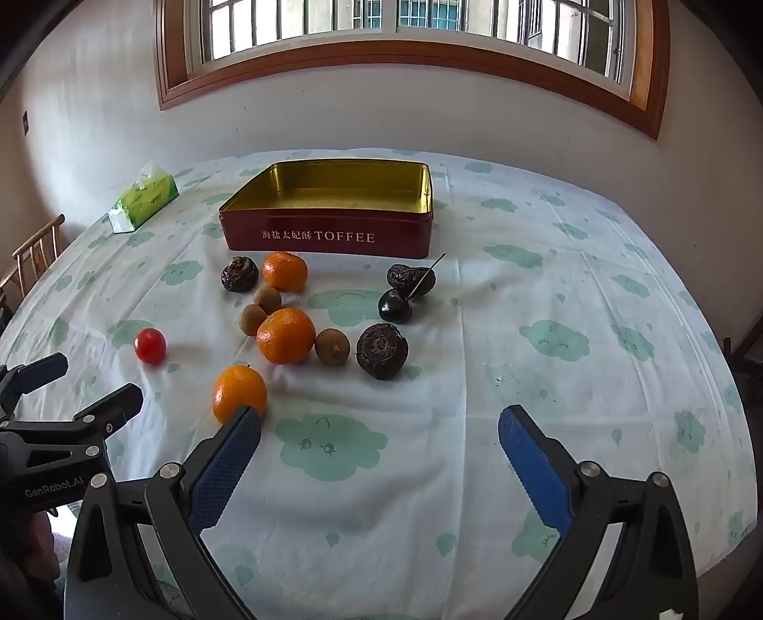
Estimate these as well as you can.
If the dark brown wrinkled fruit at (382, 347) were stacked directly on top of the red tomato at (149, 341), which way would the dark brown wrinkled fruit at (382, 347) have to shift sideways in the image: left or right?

Left

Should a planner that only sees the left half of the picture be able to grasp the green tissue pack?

Yes

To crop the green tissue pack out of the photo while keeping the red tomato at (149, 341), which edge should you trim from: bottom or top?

Top

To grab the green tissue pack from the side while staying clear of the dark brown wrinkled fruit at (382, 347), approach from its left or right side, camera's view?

Left

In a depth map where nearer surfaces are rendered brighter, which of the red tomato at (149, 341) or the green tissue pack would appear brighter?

The red tomato

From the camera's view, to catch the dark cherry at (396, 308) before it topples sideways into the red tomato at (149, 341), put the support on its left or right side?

Left

